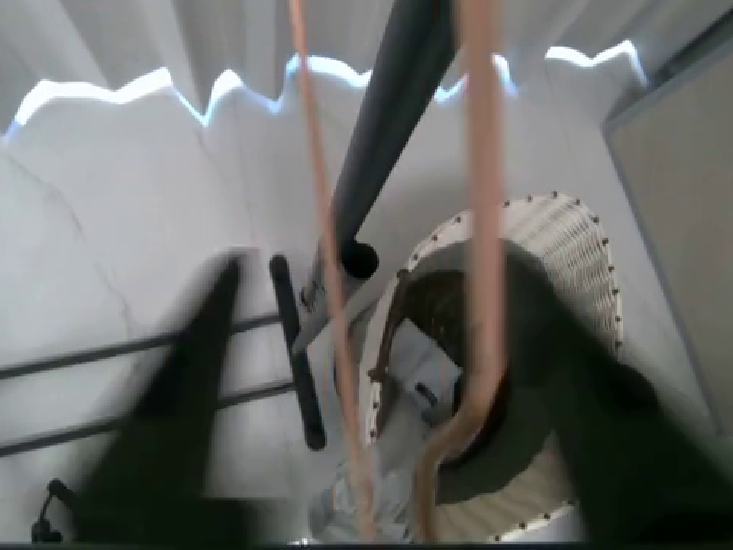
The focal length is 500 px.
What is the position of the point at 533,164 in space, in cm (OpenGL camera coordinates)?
(41.5, 27.6, -126.3)

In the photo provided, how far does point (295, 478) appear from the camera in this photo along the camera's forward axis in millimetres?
987

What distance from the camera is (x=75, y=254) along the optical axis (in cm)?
99.6

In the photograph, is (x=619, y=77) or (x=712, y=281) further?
(x=619, y=77)

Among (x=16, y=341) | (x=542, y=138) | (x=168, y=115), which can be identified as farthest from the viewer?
(x=542, y=138)

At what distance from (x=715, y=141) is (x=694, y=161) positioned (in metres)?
0.059

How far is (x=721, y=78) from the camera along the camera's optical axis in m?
1.055

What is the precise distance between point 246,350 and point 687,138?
1068mm

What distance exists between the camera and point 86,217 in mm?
1016

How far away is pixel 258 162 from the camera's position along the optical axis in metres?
1.122

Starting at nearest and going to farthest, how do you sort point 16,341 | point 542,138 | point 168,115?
point 16,341 < point 168,115 < point 542,138

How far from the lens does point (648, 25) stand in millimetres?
1281

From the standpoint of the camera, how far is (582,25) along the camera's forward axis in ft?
3.945

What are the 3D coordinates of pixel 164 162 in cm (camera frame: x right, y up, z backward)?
(-45.4, 25.2, -107.7)

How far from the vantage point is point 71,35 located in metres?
0.891

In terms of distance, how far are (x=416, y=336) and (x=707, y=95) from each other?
800 millimetres

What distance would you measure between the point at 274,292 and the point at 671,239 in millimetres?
931

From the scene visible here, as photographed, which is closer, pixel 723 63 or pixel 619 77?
pixel 723 63

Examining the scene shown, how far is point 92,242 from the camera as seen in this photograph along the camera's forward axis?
39.70 inches

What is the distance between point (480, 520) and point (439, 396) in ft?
1.235

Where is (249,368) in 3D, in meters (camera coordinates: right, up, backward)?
(-0.244, -0.195, -1.012)

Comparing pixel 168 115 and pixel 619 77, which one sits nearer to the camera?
pixel 168 115

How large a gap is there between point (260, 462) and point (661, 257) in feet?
3.415
